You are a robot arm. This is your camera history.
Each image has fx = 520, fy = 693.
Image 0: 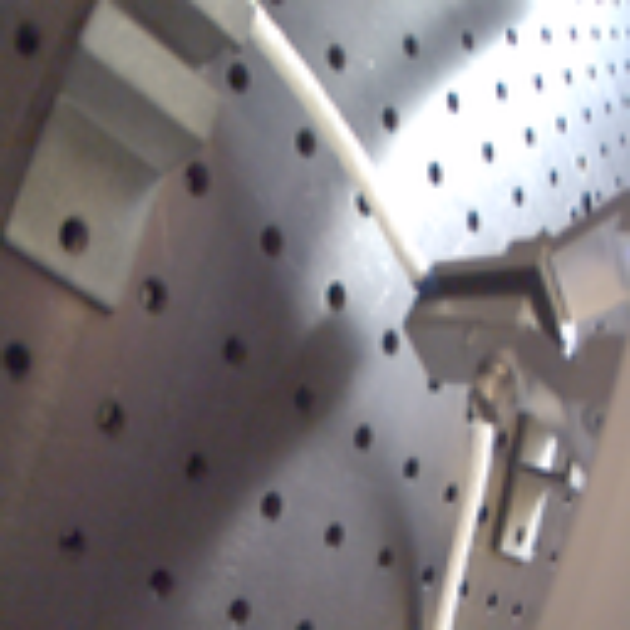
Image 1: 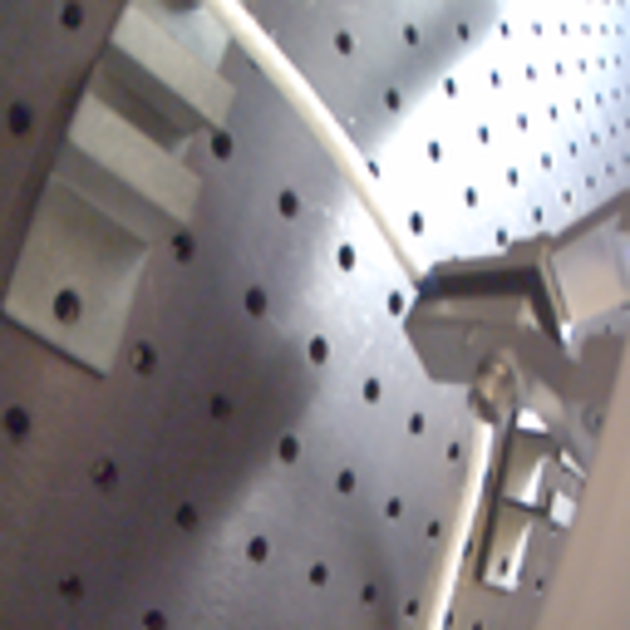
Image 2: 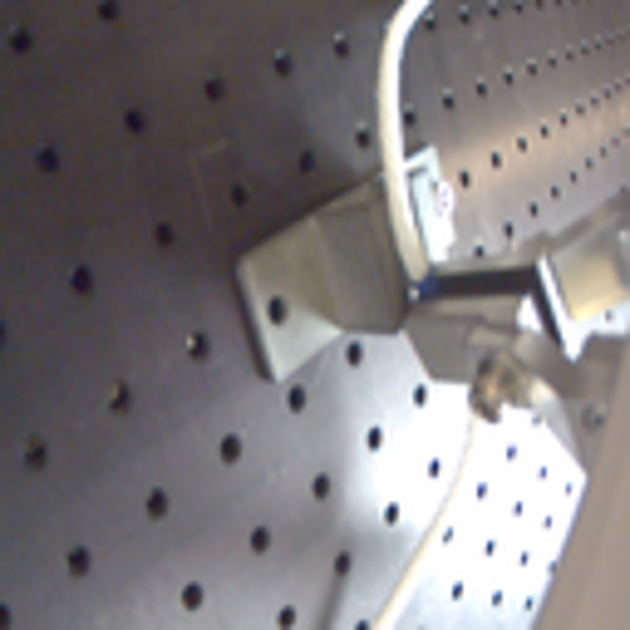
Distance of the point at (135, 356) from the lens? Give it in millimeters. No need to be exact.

128

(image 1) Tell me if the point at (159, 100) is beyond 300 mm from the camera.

Nope.

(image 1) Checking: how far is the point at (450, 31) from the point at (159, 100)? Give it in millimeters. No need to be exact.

138

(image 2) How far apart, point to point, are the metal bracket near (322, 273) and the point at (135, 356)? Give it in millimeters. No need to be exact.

60

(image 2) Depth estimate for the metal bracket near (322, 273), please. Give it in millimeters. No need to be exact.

158

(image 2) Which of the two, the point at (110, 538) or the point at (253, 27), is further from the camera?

point at (253, 27)

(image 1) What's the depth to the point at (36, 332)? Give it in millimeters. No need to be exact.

108

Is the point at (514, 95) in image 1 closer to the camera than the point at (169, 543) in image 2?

Nope.

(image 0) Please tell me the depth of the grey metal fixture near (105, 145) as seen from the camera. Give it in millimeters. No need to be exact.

108

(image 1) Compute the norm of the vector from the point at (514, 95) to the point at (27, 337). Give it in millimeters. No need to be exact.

219

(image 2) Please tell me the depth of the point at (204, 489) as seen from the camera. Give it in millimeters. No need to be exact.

140

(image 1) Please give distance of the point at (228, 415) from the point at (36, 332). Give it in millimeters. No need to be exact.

56

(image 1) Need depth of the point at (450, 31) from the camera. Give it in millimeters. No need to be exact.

201

